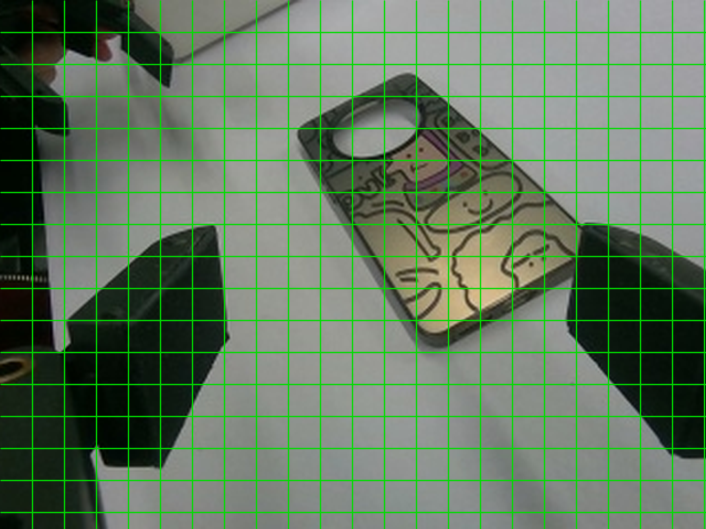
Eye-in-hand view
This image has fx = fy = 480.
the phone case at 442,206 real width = 7.8 cm
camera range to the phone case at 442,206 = 21.5 cm
